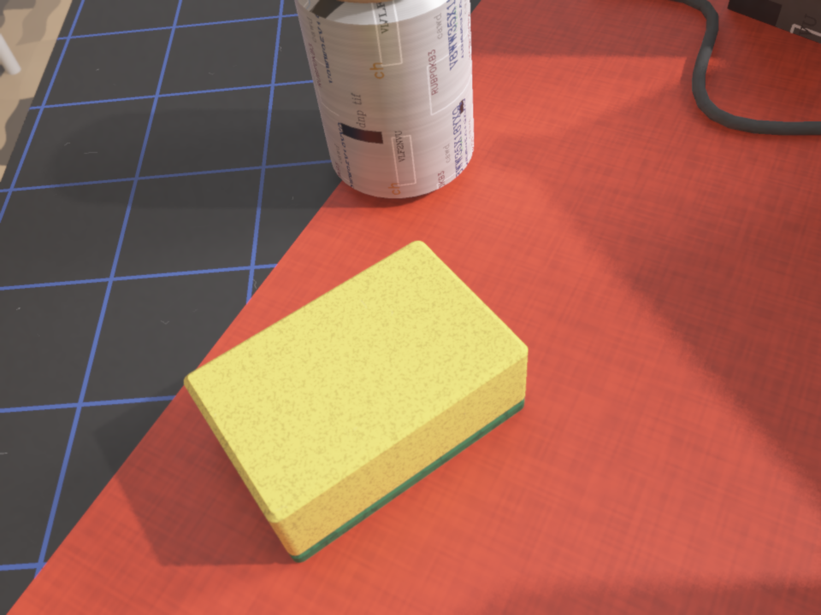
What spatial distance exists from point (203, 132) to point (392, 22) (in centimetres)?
14.6

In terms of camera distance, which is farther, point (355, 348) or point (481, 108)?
point (481, 108)

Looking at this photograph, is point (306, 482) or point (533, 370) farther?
point (533, 370)

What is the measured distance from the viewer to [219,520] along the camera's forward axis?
0.255 m

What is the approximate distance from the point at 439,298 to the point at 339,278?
6.9 centimetres

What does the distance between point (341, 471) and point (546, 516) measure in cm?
7.0

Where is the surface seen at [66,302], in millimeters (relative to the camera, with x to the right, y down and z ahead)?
(-140, -2, 317)

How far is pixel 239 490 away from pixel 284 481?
0.153 ft

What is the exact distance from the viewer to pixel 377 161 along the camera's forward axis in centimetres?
31.1

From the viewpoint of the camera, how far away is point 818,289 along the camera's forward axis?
28.8cm

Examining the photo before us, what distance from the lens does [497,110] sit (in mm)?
363

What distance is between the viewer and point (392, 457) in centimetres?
23.2

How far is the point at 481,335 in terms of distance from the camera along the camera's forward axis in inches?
9.62

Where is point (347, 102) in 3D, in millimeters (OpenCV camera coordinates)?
(-23, -77, 291)

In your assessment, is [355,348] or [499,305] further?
[499,305]

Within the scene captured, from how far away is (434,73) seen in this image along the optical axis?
282 mm

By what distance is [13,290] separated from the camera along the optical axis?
0.323m
